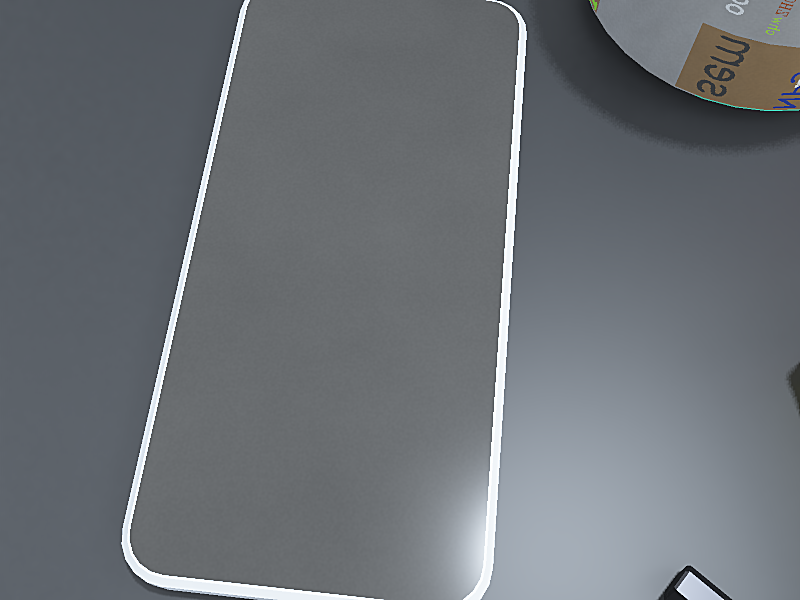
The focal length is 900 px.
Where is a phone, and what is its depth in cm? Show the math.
Position in the image: (341, 312)
Opposite edges: (177, 287), (508, 308)
Size in pixels = √((508 - 177)² + (308 - 287)²) = 332 px
Actual size ≈ 7.3 cm
Depth = focal length × actual size / size in pixels = 900 × 7.3 / 332 = 19.8 cm
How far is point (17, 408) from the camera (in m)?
0.196
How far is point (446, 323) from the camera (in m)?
0.195
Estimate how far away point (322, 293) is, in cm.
19.8
